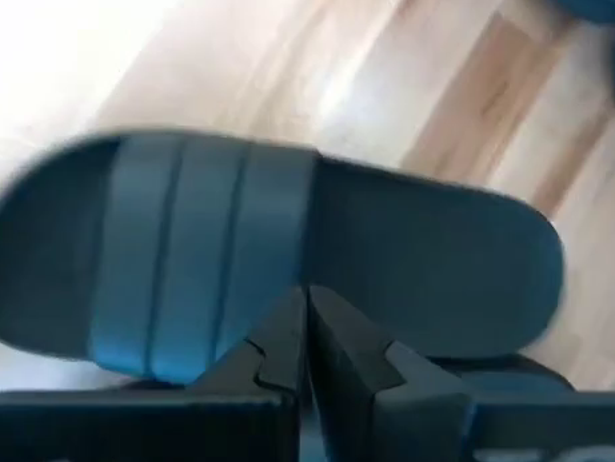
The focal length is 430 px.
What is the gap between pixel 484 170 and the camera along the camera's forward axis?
233mm

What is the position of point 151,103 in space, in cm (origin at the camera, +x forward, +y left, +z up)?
(19.5, 7.3, 5.9)

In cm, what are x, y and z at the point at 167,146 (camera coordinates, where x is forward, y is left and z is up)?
(15.3, 5.1, 3.1)

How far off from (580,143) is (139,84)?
0.759ft

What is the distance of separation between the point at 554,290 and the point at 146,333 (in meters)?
0.18

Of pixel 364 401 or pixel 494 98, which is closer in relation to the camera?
pixel 364 401

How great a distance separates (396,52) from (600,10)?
9.5 centimetres

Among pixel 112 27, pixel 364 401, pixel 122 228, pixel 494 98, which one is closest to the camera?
pixel 364 401

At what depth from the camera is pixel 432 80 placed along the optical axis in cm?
22.4

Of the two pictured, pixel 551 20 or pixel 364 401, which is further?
pixel 551 20

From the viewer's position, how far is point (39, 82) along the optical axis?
18.4 centimetres

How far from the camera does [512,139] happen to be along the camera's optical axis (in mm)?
235

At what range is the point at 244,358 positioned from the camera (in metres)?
0.07

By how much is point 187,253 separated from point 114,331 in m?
0.04

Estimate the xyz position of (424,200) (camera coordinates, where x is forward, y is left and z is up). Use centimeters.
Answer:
(19.9, -5.2, 1.3)

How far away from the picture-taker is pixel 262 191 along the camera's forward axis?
15.0cm

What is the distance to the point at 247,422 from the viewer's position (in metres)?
0.03

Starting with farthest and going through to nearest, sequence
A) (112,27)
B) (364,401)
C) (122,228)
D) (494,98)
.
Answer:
1. (494,98)
2. (112,27)
3. (122,228)
4. (364,401)

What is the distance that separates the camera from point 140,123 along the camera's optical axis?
0.638 feet

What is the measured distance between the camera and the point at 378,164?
0.723ft

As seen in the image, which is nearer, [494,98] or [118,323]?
[118,323]

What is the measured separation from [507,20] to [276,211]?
17.2 centimetres

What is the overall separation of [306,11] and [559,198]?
0.17 meters
